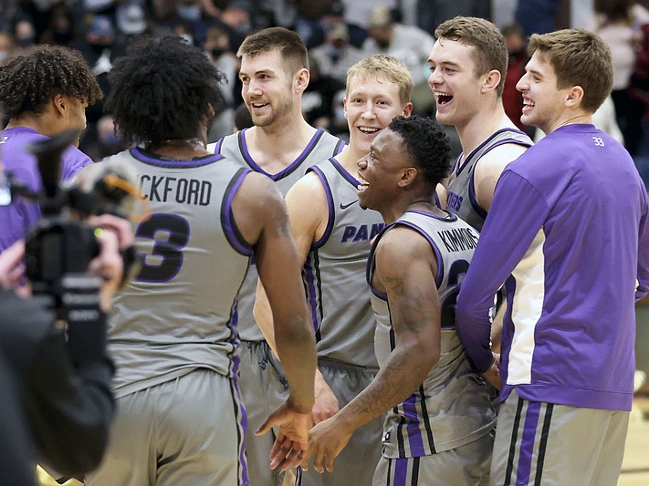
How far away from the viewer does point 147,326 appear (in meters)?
6.67

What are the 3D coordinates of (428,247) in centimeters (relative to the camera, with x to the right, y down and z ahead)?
(37, 2, 738)

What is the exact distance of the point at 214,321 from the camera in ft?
22.3

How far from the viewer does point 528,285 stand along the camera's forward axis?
7268 millimetres

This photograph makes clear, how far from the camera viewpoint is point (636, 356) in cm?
1677

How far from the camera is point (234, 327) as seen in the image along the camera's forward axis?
23.2 feet

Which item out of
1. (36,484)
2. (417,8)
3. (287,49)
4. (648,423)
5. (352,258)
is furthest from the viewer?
(417,8)

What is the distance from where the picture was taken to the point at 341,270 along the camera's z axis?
899cm

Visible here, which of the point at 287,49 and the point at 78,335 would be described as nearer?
the point at 78,335

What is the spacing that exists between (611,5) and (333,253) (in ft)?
42.5

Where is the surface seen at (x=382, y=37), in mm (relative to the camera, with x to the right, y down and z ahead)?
(645, -2266, 22799)

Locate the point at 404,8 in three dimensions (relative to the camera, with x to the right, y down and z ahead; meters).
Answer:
(1.01, -2.96, 26.05)

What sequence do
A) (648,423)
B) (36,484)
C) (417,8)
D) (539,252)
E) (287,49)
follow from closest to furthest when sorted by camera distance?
(36,484) → (539,252) → (287,49) → (648,423) → (417,8)

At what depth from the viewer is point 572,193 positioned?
7.11 m

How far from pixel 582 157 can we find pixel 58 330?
136 inches

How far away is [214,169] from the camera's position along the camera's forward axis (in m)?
6.64

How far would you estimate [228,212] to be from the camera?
6573 millimetres

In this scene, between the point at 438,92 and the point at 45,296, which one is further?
the point at 438,92

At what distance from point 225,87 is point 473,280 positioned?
14903mm

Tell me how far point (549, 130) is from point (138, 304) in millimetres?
1930

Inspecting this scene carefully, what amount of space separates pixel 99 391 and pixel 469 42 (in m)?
5.24

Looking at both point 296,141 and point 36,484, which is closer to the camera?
point 36,484

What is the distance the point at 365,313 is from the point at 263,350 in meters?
0.81
